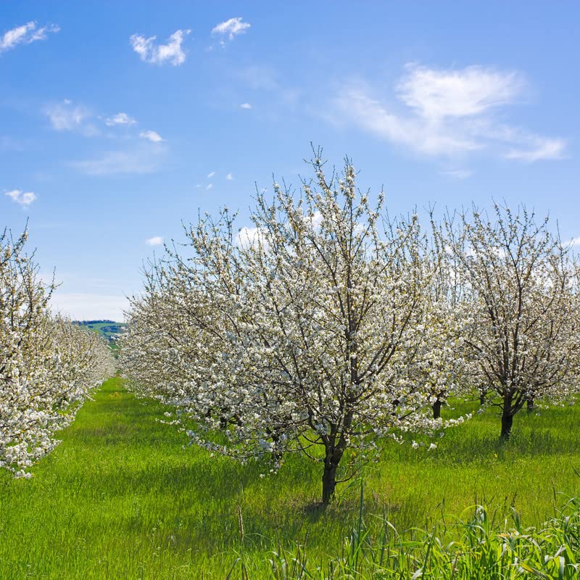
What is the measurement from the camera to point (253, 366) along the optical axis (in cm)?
830

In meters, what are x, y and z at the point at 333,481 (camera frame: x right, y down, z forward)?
(0.83, 3.67, 9.09)

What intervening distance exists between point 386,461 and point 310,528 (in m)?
5.22

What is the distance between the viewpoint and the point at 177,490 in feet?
33.4

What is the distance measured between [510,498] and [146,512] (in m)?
6.95

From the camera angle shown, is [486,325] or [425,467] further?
[486,325]

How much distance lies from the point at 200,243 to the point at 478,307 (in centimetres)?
886

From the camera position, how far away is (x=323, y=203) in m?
8.59

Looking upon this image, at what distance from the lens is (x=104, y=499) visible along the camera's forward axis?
9.57 meters

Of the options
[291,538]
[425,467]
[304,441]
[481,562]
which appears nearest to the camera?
[481,562]

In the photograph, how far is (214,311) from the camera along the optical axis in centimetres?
1223

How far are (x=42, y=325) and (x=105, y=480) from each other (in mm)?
5548

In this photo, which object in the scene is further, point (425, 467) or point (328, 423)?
point (425, 467)

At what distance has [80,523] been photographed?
8086 millimetres

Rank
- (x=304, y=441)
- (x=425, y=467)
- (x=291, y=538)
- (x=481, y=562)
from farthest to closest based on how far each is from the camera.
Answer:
(x=304, y=441) → (x=425, y=467) → (x=291, y=538) → (x=481, y=562)

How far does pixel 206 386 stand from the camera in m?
10.8

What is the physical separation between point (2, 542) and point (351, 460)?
600 centimetres

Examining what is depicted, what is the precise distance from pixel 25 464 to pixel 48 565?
3.39 meters

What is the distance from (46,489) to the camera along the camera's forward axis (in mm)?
10281

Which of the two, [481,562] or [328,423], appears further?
[328,423]

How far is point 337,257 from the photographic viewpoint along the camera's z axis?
863 centimetres

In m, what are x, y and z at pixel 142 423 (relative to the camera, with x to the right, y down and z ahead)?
(-6.47, 5.87, 20.84)

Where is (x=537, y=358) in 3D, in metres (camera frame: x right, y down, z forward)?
(7.52, 2.08, 14.42)
